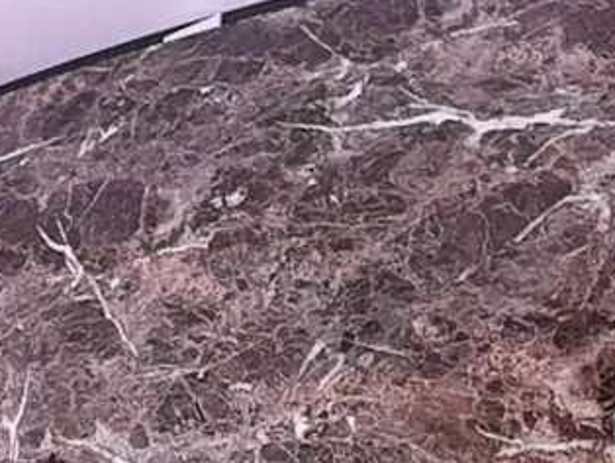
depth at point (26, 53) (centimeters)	64.5
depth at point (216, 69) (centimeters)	52.3
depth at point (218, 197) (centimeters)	46.6
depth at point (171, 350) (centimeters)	42.9
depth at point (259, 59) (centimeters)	50.7
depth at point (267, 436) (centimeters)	37.5
